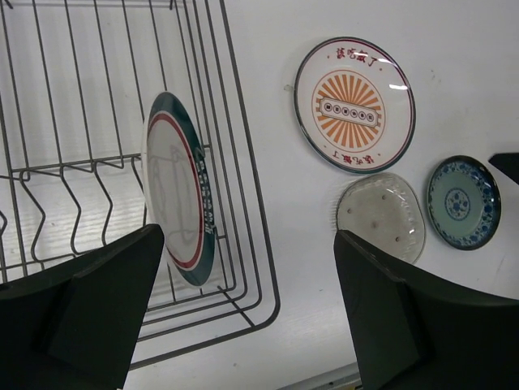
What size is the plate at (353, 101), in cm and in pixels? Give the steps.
True span ≈ 19.6 cm
Edges: (354, 38), (354, 172)
Apparent span = 172 − 38 = 134 px
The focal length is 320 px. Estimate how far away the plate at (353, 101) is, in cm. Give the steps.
Distance = focal length × true span / apparent span = 320 × 19.6 / 134 = 46.8 cm
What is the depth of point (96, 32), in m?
0.372
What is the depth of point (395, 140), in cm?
47.5
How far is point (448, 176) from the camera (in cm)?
50.7
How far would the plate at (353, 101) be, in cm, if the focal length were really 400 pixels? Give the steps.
Distance = focal length × true span / apparent span = 400 × 19.6 / 134 = 58.5 cm
